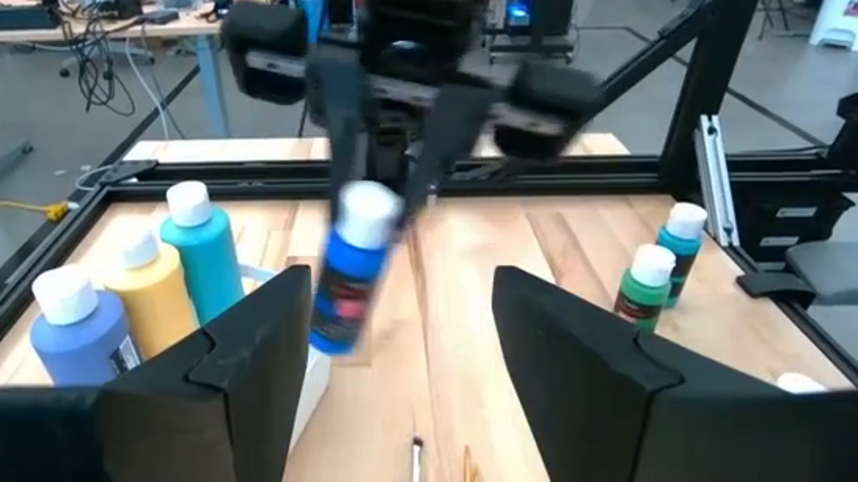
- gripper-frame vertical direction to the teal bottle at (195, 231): down
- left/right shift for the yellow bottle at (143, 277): 14 cm to the left
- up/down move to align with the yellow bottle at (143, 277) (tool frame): 9 cm down
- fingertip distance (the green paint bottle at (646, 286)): 36 cm
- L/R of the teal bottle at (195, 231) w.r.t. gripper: left
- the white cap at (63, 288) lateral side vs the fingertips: left
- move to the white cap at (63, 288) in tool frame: 17 cm to the left, then 8 cm down, then 14 cm forward
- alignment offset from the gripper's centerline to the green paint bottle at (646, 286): 21 cm to the right, then 14 cm down
